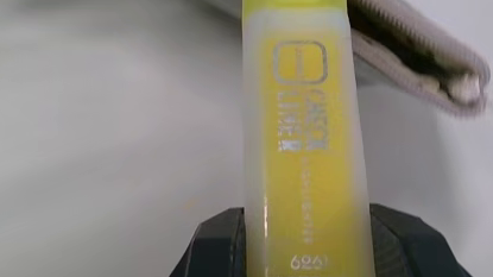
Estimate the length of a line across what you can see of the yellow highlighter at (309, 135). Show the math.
Actual size ≈ 2.3 cm
Opposite edges: (246, 137), (361, 134)
Size in pixels = √((361 - 246)² + (137 - 134)²) = 115 px
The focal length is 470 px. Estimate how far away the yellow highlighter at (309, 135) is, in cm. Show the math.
Depth = focal length · actual size / size in pixels = 470 · 2.3 / 115 = 9.4 cm
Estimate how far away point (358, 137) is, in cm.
9.6
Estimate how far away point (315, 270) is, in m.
0.084
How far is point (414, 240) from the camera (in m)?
0.075
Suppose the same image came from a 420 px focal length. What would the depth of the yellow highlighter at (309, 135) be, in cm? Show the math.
Depth = focal length · actual size / size in pixels = 420 · 2.3 / 115 = 8.4 cm
